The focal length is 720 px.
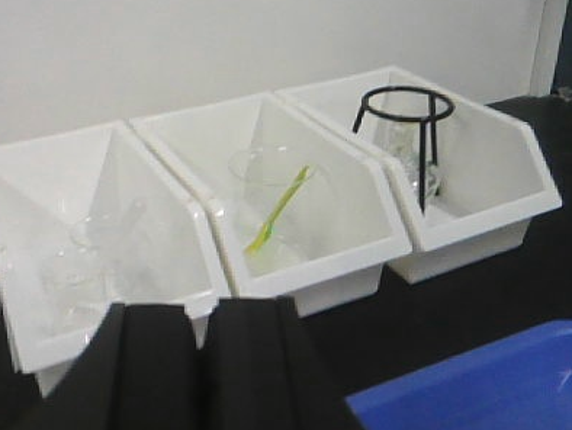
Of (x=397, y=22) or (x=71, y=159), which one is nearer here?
(x=71, y=159)

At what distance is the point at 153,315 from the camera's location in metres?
0.112

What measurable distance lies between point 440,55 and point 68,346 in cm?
62.6

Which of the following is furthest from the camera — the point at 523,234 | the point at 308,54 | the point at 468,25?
the point at 468,25

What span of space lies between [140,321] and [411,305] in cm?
53.0

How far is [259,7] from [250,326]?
2.243 feet

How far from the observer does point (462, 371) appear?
0.513 m

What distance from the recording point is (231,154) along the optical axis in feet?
2.406

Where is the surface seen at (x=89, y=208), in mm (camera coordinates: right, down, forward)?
(-189, -5, 676)

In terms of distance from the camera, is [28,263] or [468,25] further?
[468,25]

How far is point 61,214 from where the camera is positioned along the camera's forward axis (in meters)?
0.665

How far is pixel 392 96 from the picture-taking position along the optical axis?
714 mm

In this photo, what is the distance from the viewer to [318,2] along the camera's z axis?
0.786 meters

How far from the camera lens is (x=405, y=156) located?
25.94 inches

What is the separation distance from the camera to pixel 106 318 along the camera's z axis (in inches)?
4.36

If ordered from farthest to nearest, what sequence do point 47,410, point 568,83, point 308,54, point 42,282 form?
point 568,83 > point 308,54 > point 42,282 > point 47,410

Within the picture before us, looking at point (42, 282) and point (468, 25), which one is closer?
point (42, 282)

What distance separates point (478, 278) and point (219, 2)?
0.364 metres

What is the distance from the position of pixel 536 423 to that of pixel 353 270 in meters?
0.157

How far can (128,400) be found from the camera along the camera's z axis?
92 millimetres

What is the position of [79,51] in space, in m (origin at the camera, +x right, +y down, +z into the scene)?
(-0.199, -0.157, 0.669)

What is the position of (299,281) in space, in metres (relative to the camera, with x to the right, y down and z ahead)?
(0.010, 0.050, 0.548)

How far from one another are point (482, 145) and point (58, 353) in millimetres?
438
